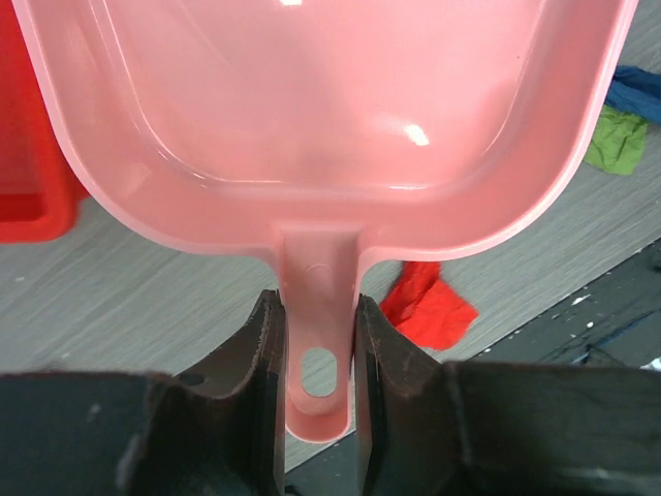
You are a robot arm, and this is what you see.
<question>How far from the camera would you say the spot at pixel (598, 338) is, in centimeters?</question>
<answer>Looks like 36.0 cm.</answer>
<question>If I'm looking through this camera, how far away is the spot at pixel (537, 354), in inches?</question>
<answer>Close to 14.4 in.</answer>
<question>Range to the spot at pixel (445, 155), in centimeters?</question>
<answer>The spot at pixel (445, 155) sits about 12.8 cm away.</answer>
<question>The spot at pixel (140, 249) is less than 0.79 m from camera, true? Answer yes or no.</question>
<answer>yes</answer>
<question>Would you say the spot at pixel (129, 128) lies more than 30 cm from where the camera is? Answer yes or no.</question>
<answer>no</answer>
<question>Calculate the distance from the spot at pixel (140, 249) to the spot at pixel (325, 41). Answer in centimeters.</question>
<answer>It comes to 25.8 cm.</answer>
